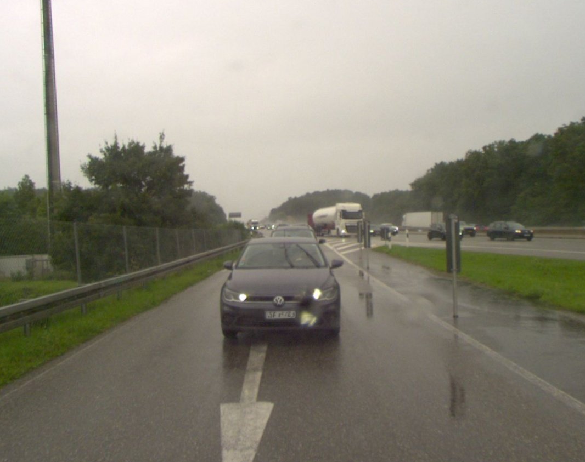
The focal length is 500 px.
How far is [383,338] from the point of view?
7.61m

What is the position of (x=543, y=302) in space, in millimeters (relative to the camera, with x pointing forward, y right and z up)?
(9862, 4929, -1422)

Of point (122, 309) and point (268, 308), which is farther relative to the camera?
point (122, 309)

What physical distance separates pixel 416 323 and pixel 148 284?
6.59 meters

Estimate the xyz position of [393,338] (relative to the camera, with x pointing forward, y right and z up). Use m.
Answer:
(7.56, 1.52, -1.64)

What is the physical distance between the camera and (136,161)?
2459cm

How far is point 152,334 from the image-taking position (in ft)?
27.1

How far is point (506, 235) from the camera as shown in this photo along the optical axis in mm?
39179

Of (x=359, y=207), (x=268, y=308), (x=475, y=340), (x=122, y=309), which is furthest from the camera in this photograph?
(x=359, y=207)

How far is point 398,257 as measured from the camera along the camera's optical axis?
23.4 m

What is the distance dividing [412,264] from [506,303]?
8.74 m

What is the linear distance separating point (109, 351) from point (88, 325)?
1.91 metres

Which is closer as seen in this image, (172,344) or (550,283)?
(172,344)

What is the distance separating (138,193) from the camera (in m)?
25.1

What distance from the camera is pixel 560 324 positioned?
8403 mm

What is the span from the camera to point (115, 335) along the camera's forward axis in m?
8.42

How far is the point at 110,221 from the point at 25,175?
58.3m

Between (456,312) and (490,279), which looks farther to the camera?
(490,279)

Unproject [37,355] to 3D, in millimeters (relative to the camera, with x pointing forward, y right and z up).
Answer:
(6751, -3485, -1702)

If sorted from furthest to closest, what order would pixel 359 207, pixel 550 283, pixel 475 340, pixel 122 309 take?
pixel 359 207
pixel 550 283
pixel 122 309
pixel 475 340

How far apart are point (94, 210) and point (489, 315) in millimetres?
20503

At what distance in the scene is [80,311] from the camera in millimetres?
8199

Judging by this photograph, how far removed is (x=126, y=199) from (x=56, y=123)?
4713 cm
